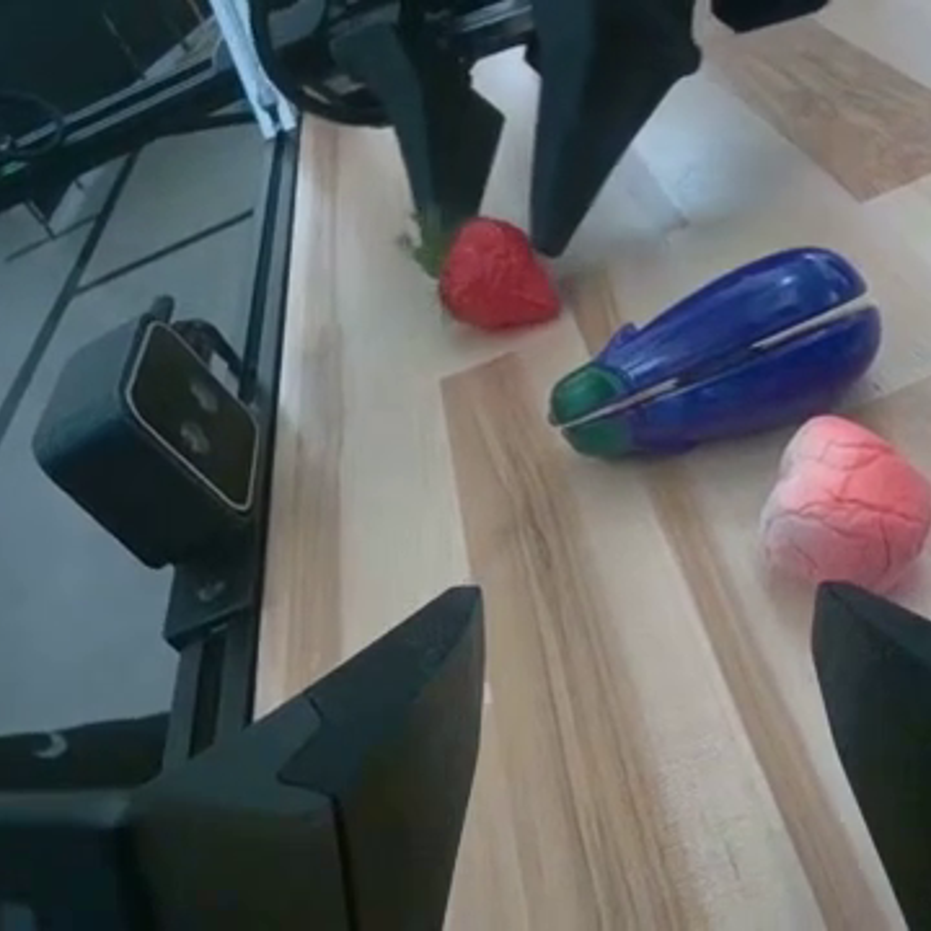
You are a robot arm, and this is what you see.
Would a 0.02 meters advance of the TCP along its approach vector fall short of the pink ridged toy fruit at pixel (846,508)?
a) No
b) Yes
b)

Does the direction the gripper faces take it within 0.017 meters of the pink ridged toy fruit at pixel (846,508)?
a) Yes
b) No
b)

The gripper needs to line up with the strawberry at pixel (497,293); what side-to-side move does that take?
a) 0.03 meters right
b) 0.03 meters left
b)

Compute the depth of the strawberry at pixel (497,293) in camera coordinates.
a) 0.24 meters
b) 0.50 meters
a)

